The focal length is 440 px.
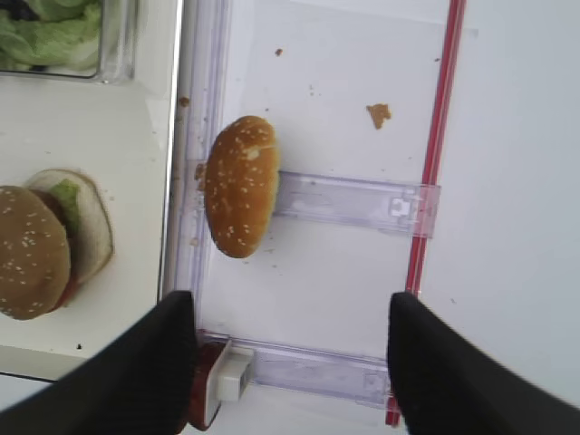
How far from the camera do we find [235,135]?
26.6 centimetres

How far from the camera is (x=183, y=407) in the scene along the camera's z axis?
109 mm

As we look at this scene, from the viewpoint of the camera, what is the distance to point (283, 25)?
31.6 cm

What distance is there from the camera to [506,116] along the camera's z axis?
305 mm

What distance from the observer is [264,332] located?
1.134 ft

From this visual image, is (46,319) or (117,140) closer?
(117,140)

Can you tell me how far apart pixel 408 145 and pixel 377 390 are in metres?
0.186

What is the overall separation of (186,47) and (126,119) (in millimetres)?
70

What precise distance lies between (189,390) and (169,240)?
24.3cm

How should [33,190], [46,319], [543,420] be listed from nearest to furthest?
[543,420], [33,190], [46,319]

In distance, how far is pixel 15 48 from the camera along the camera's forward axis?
318mm

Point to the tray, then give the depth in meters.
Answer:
(137,181), 0.342 meters

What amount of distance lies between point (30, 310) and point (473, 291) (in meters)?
0.308

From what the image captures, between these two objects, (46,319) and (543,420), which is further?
(46,319)

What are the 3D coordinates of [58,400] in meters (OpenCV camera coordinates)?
(-0.037, 0.031, 0.070)

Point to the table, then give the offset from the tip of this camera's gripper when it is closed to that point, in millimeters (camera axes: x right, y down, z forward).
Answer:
(507, 181), offset (150, -48, 191)

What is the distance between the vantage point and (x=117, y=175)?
34.3 centimetres

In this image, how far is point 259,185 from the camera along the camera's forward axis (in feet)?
0.810

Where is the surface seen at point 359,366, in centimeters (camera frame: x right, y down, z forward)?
(5.1, 12.4, 34.0)
